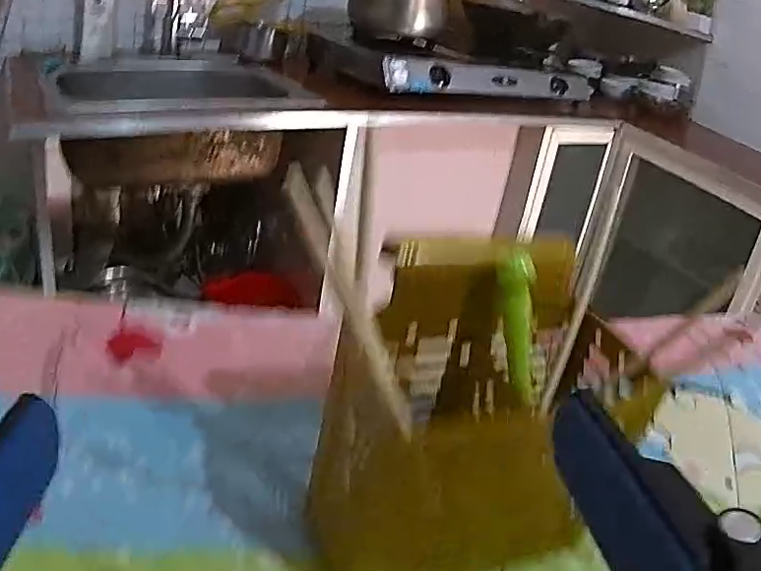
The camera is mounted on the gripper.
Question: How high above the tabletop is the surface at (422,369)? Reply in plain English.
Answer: It's 8.9 cm up.

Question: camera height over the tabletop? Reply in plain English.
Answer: It's 28.1 cm up.

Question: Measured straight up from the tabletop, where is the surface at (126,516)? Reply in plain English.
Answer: It's 0.0 cm up.

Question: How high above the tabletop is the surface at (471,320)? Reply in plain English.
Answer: It's 11.8 cm up.

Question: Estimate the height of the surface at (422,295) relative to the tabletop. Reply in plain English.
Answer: Its height is 13.3 cm.

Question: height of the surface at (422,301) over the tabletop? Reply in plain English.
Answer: Its height is 13.0 cm.

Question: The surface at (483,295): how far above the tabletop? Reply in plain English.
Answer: It's 13.2 cm up.

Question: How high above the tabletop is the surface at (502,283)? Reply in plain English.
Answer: Its height is 14.2 cm.

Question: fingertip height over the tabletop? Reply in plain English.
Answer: I'd estimate 19.0 cm.

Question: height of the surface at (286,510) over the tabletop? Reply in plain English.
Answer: Its height is 0.0 cm.

